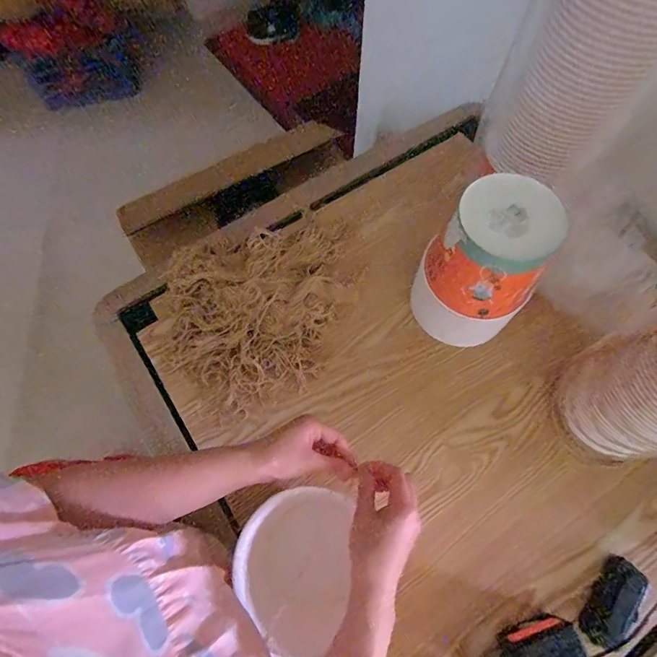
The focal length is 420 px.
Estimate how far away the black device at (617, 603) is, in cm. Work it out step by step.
Opposite edges: (633, 564), (593, 644)
Actual size ≈ 11.8 cm
Size in pixels = √((633 − 593)² + (644 − 564)²) = 89 px
Distance = focal length × actual size ÷ size in pixels = 420 × 11.8 ÷ 89 = 55.7 cm
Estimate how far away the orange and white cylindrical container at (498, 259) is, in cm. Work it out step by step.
Opposite edges: (537, 180), (432, 338)
Actual size ≈ 27.9 cm
Size in pixels = √((537 − 432)² + (338 − 180)²) = 190 px
Distance = focal length × actual size ÷ size in pixels = 420 × 27.9 ÷ 190 = 61.7 cm
